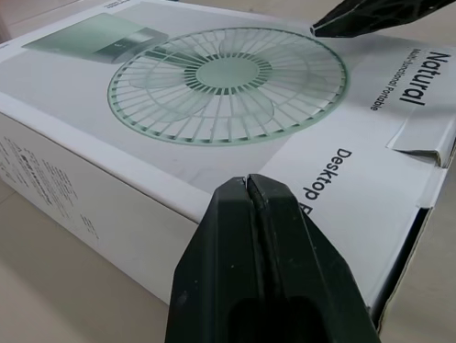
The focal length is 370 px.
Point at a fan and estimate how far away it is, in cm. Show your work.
Pixel: (233, 85)
Endpoints: (108, 97), (346, 76)
Size in pixels = √((346 − 108)² + (97 − 76)²) = 239 px
Real size ≈ 9.9 cm
Distance from the camera = focal length × real size ÷ size in pixels = 370 × 9.9 ÷ 239 = 15.3 cm
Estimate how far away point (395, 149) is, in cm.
11.5
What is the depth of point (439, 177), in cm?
10.5
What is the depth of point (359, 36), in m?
0.17
